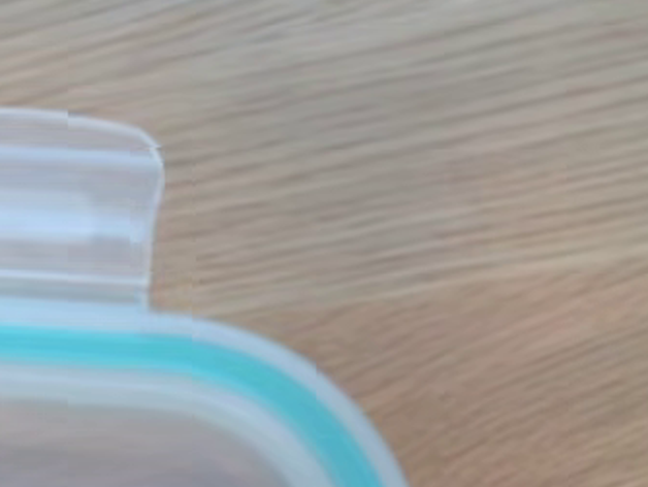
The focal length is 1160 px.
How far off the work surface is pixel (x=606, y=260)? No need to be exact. 0 mm
